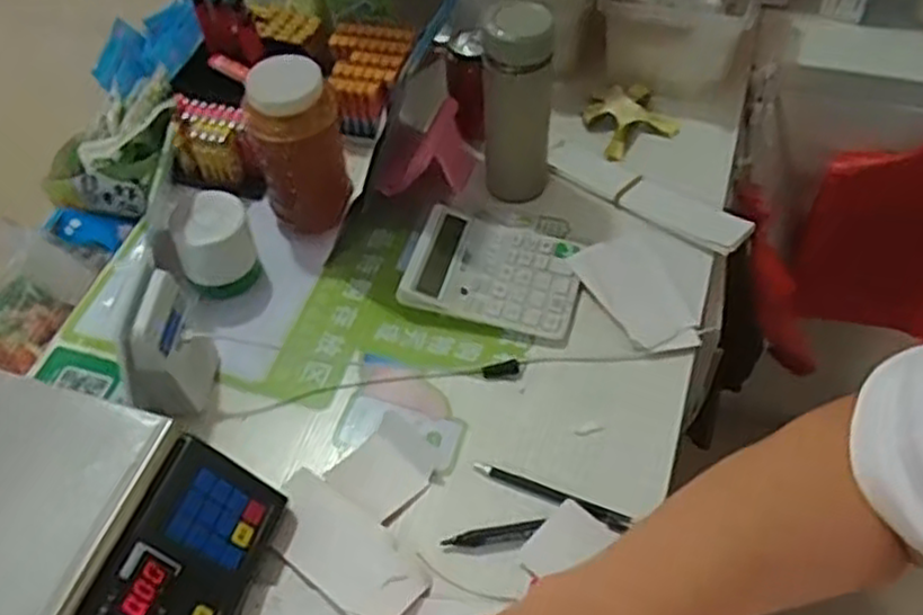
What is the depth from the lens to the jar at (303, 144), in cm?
79.1
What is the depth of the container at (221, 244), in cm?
80.9
